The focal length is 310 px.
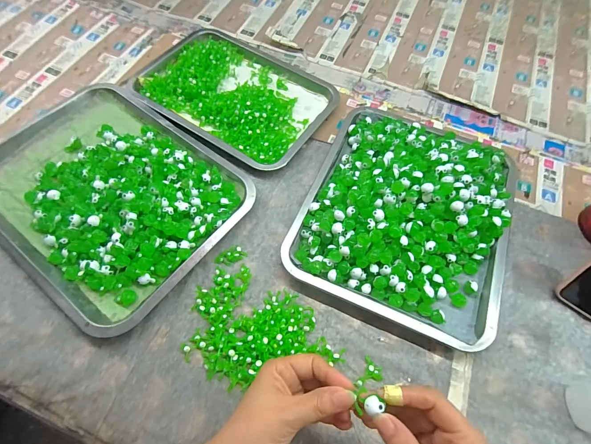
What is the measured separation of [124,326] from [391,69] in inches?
22.94

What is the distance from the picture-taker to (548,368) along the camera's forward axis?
1.143 feet

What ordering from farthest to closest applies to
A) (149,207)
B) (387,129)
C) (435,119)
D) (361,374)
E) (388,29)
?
1. (388,29)
2. (435,119)
3. (387,129)
4. (149,207)
5. (361,374)

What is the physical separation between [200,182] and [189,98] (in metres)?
0.169

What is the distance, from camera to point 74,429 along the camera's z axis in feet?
1.015

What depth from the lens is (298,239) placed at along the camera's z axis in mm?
395

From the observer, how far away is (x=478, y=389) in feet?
1.109

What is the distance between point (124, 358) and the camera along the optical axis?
0.338 metres

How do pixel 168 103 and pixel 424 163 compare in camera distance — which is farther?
pixel 168 103

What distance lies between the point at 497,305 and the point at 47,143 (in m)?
0.652

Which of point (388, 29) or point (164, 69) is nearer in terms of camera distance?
point (164, 69)

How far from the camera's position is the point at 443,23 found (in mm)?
630

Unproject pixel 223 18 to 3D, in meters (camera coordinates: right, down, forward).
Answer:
(-0.144, -0.406, 0.613)

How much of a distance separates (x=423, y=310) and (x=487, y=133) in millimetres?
333

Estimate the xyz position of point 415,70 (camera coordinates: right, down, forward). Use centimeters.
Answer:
(22.2, -27.7, 56.5)

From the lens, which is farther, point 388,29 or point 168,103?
point 388,29

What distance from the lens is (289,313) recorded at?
1.179 feet

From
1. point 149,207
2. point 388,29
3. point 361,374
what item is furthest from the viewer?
point 388,29

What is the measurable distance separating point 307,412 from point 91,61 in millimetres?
652

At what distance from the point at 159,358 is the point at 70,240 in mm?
182

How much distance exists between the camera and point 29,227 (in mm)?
397

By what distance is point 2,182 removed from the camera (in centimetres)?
42.7

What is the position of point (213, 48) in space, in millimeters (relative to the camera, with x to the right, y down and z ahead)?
(-147, -310, 551)
